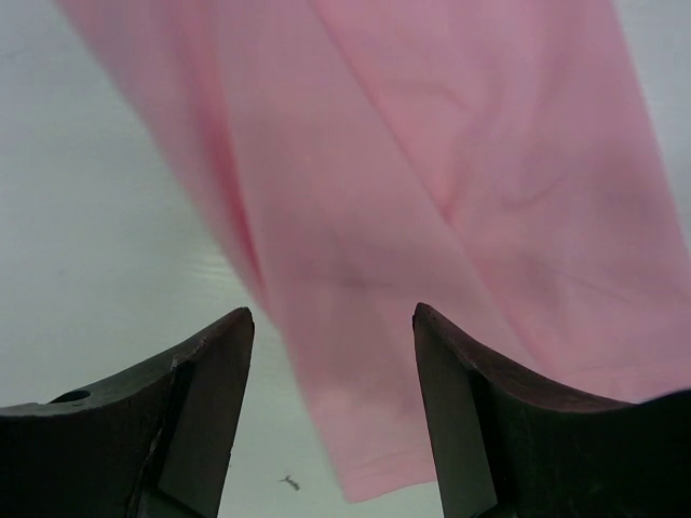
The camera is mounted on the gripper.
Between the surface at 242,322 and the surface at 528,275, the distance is 143 mm.
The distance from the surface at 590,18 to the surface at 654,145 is 62 mm.
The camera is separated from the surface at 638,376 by 217 mm.
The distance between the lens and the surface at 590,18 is 176 mm.
